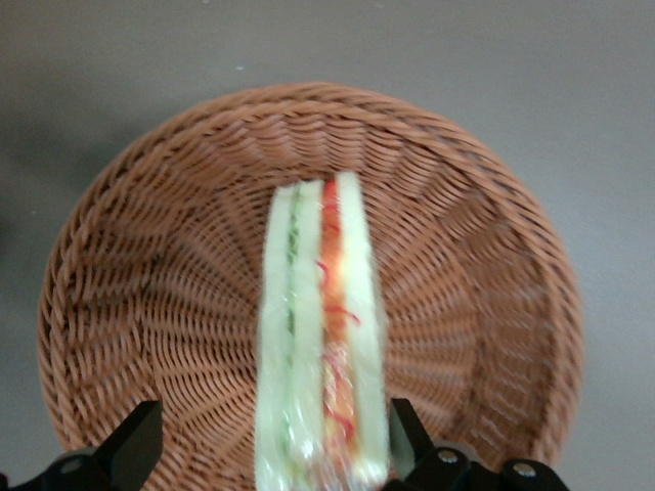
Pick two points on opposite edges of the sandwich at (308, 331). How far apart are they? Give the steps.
Real size ≈ 5.4 cm
Edge pixels: (258, 331), (385, 331)
Size in the image = 385 − 258 = 127 px
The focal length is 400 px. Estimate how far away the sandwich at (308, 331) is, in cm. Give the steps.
Depth = focal length × real size ÷ size in the image = 400 × 5.4 ÷ 127 = 17.0 cm
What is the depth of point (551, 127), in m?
0.243
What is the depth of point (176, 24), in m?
0.238
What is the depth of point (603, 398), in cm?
26.9
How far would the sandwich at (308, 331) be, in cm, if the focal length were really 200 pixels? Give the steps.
Depth = focal length × real size ÷ size in the image = 200 × 5.4 ÷ 127 = 8.5 cm
